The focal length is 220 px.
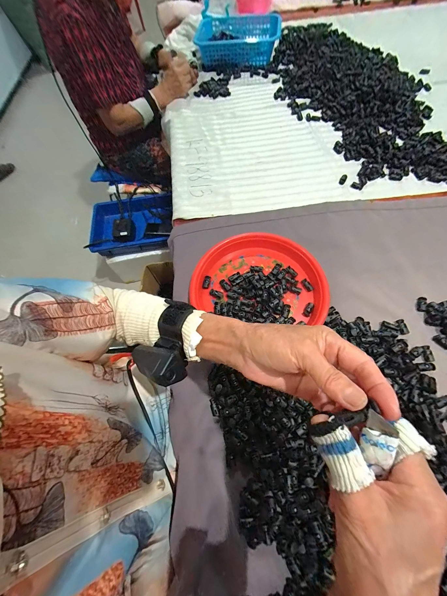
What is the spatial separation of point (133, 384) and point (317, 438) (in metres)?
0.279

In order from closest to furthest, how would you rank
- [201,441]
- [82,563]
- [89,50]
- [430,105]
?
[82,563] < [201,441] < [89,50] < [430,105]

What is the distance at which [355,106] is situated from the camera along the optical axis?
2.138 feet

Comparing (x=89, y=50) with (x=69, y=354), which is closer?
(x=69, y=354)

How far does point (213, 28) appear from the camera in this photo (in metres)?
0.871

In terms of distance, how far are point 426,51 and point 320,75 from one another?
1.700 ft

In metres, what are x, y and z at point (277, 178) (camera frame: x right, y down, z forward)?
(0.143, -0.314, 0.586)

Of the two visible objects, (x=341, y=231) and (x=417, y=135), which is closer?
(x=341, y=231)

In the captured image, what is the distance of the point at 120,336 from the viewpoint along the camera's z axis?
0.299m

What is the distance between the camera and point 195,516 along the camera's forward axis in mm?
283

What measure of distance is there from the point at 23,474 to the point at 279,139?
82.9 centimetres

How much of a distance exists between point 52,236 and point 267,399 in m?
1.948

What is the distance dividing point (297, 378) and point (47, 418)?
21.8cm

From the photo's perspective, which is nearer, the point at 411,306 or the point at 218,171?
the point at 411,306

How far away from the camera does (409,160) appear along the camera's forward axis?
1.849ft

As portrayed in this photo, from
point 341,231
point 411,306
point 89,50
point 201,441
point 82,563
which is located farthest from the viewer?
point 89,50

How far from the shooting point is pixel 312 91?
0.710m

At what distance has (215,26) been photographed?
87.2cm

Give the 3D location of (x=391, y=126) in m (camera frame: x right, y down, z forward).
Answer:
(0.476, -0.485, 0.630)

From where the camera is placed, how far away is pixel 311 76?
720 mm

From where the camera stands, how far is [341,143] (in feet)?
2.021

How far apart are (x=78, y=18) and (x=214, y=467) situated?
1082mm

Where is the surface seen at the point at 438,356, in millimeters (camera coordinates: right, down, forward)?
(369, 100, 382)
